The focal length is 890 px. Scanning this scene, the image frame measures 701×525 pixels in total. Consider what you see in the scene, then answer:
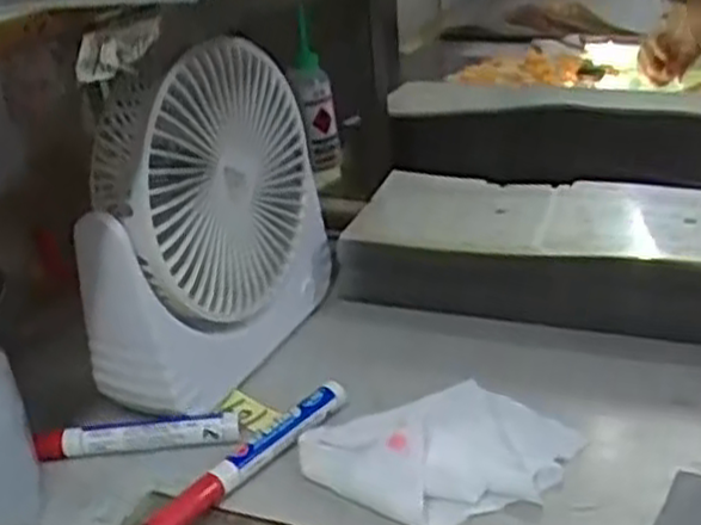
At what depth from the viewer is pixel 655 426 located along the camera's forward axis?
1.623 feet

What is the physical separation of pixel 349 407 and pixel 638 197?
25.8 cm

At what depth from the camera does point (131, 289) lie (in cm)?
48.5

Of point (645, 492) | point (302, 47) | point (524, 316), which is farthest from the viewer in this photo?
point (302, 47)

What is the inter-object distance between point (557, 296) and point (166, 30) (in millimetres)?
300

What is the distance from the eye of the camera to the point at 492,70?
135.0 centimetres

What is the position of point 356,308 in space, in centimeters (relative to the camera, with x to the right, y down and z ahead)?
(0.4, 3.4, 65.2)

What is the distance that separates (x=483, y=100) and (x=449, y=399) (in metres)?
0.488

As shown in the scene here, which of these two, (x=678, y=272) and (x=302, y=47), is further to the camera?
(x=302, y=47)

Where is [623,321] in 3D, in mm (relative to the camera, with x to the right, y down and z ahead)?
(178, 39, 579)

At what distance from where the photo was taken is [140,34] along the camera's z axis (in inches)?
16.34

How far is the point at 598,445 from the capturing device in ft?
1.582

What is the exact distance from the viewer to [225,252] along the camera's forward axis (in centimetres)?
53.1

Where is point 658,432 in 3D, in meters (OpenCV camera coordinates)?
(0.170, 0.094, 0.489)

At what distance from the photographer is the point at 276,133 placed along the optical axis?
0.567 m

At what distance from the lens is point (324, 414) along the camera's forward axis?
519 millimetres

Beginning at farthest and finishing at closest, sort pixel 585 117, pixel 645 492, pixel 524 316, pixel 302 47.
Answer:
pixel 302 47, pixel 585 117, pixel 524 316, pixel 645 492

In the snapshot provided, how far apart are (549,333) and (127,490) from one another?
288mm

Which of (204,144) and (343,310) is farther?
(343,310)

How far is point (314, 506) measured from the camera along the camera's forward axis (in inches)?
18.04

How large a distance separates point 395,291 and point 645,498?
0.821ft

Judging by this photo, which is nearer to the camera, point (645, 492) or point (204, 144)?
point (645, 492)

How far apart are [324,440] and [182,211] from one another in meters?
0.148
